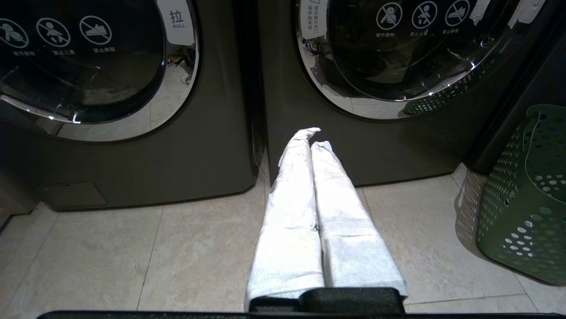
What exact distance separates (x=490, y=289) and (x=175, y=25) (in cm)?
98.7

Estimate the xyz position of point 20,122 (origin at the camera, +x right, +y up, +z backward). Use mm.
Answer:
(-625, 99, -678)

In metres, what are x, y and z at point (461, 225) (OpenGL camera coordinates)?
(0.555, -0.190, -0.874)

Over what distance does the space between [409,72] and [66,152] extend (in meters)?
0.917

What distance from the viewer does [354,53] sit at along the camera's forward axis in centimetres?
64.8

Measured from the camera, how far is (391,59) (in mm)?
670

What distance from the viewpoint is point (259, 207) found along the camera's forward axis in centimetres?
93.7

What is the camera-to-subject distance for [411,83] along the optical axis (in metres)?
0.716

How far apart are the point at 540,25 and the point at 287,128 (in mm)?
626

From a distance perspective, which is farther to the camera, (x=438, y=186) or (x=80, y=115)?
(x=438, y=186)

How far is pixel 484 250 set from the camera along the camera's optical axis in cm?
78.6

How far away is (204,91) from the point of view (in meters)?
0.684

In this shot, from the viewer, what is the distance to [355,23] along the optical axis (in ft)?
1.969

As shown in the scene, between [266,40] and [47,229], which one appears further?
[47,229]

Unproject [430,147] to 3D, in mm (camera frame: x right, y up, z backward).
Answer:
(460, 49, -882)

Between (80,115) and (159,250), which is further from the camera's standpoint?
(159,250)

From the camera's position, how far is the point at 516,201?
0.643 meters

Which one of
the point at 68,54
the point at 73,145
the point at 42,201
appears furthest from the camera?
the point at 42,201

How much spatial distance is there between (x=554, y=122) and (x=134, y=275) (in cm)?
125.4

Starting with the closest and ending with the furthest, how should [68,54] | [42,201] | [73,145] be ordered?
[68,54], [73,145], [42,201]

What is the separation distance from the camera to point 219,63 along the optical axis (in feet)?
2.113

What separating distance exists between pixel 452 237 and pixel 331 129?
0.493 m

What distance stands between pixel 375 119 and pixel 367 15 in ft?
0.877
